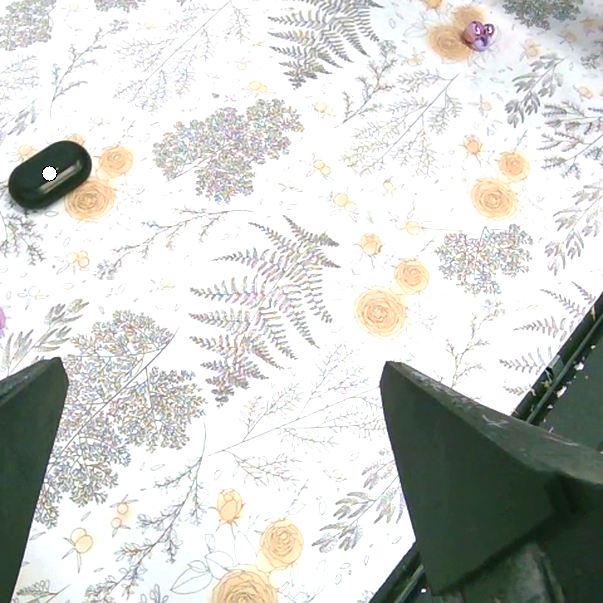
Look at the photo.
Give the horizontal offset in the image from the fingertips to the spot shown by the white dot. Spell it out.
Left one hundred thirty-two millimetres.

